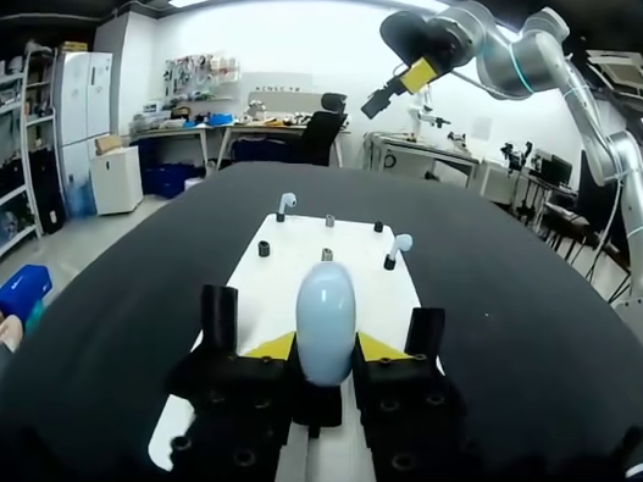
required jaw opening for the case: 2.3 centimetres
